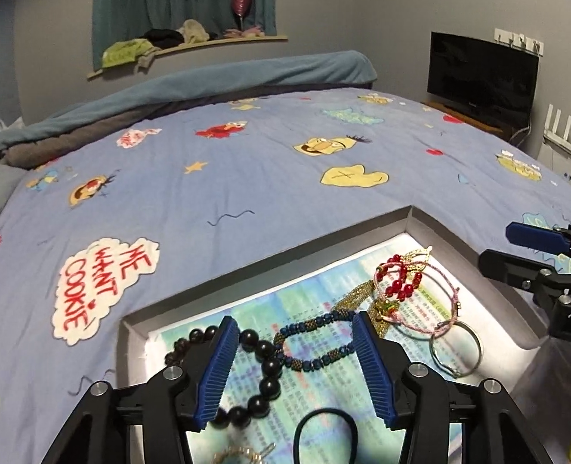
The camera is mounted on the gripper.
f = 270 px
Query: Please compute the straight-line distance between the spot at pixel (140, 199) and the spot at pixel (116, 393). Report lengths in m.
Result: roughly 0.377 m
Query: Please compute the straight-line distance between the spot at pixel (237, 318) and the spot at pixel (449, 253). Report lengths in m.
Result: roughly 0.201 m
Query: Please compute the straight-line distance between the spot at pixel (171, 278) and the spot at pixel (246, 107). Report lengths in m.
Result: roughly 0.719 m
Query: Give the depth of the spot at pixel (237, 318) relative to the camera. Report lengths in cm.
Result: Estimated at 20.5 cm.
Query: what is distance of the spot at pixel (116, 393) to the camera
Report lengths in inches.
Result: 2.3 in, roughly.
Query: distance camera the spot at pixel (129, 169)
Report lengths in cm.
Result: Roughly 48.0 cm.
